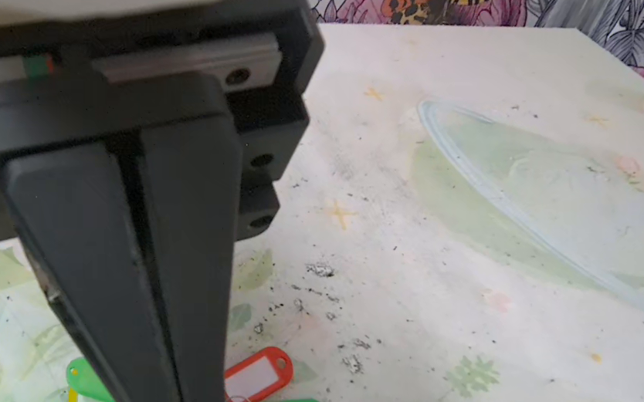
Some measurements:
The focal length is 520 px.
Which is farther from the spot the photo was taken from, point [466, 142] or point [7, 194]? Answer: Point [466, 142].
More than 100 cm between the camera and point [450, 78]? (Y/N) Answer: N.
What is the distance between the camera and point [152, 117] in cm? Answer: 10.1 cm.
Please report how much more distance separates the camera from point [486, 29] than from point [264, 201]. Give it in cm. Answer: 56.4 cm.
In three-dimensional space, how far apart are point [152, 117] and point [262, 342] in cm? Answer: 20.8 cm.
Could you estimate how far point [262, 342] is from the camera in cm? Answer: 28.8 cm.
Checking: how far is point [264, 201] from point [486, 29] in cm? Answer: 62.7 cm.
